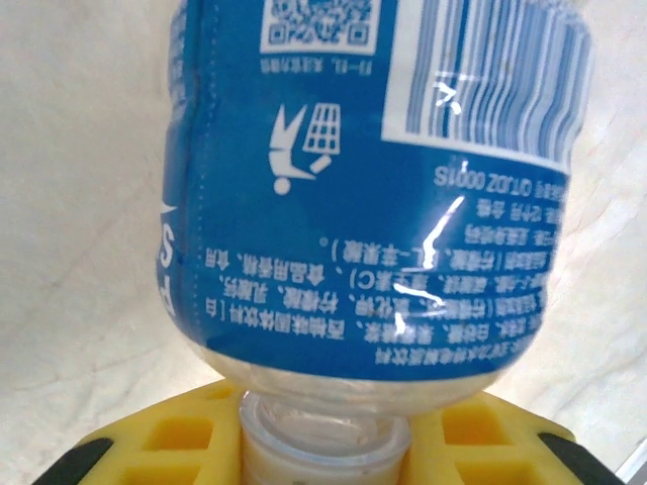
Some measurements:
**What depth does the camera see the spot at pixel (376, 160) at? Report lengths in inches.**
Close to 2 inches.

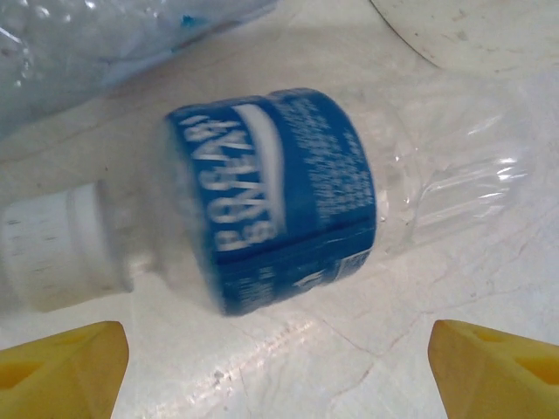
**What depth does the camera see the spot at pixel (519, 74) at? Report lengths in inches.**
Close to 7 inches.

